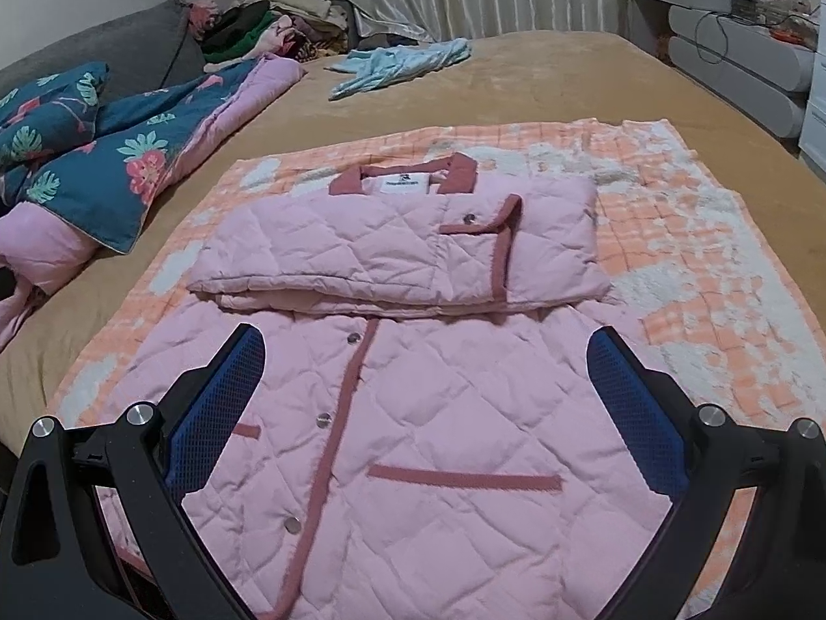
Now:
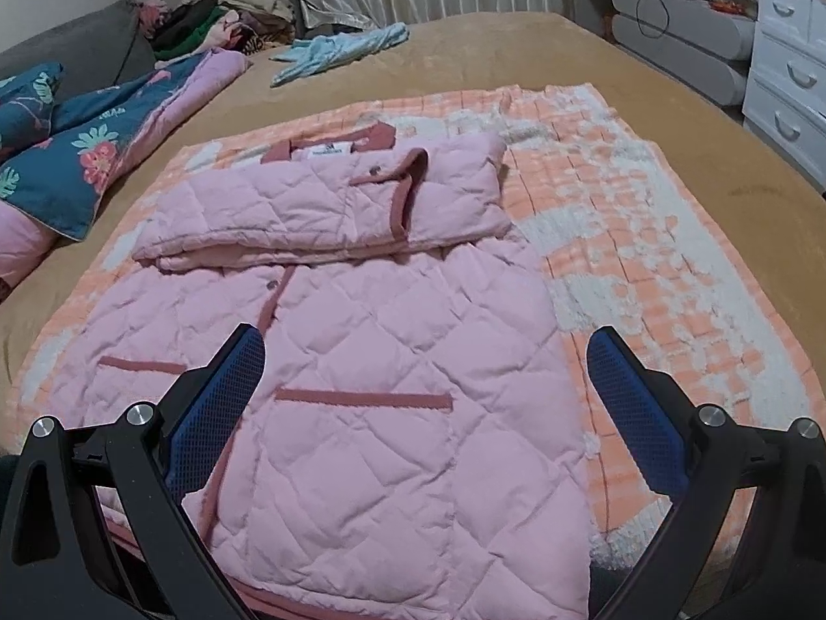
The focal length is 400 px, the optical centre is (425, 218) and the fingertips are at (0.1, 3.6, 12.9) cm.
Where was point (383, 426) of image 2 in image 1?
[490, 509]
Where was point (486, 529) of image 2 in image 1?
[592, 606]
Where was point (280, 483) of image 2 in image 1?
[377, 565]
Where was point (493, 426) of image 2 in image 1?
[600, 507]
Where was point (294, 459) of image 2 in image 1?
[393, 541]
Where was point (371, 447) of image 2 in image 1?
[479, 530]
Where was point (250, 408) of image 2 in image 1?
[337, 481]
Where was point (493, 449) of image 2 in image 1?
[602, 531]
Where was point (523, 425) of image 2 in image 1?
[631, 506]
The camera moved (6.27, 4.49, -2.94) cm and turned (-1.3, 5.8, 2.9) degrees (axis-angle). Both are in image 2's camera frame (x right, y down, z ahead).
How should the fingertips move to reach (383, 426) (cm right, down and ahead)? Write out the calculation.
Match in image 1: (490, 509)
Lens distortion: too large to triangulate
Depth ≈ 25.5 cm
Right of the camera ≈ -3.0 cm
Down from the camera ≈ 14.7 cm
From the fingertips = (right, down, depth) - fingertips = (-3.0, 14.7, 25.5) - (0.1, 3.6, 12.9) = (-3.1, 11.1, 12.6) cm
Between the fingers? no
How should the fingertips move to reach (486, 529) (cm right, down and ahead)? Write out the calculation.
Match in image 1: (592, 606)
Lens distortion: too large to triangulate
Depth ≈ 18.5 cm
Right of the camera ≈ 3.7 cm
Down from the camera ≈ 18.7 cm
From the fingertips = (right, down, depth) - fingertips = (3.7, 18.7, 18.5) - (0.1, 3.6, 12.9) = (3.6, 15.1, 5.6) cm
Between the fingers? no
